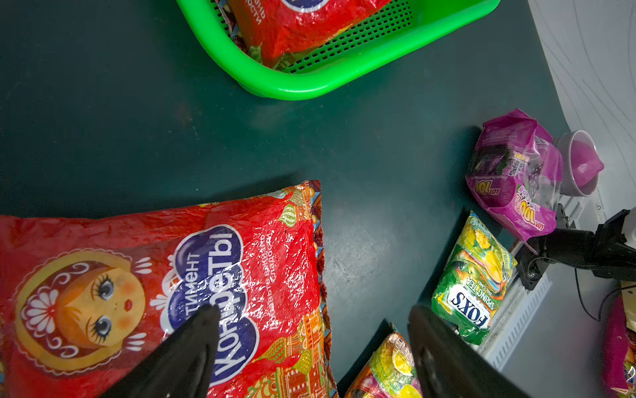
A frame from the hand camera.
- Looking at the image, how far left or right of the fingertips is the red candy bag near (104,284)? I need it in inches. Round it. Don't use digits.
- Five inches left.
- Left or right: where is the purple bag near (515,169) relative to the jaws?
- Right.
- 3 inches forward along the gripper axis — would that still leave it short of the red candy bag near (104,284)? Yes or no?
- No.
- whats the distance gripper tips -> the green bag near (469,293)
I need it in inches. Round it. Don't use digits.
- Thirteen inches.
